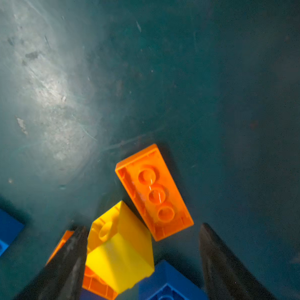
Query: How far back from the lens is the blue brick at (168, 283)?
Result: Maybe 13.3 cm.
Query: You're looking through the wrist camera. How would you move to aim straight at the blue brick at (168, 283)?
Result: Move the gripper 2.5 cm to the right and 6.8 cm down.
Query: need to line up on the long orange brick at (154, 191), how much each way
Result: That's 1.2 cm to the right and 0.1 cm up.
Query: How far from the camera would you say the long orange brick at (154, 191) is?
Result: Close to 12.1 cm.
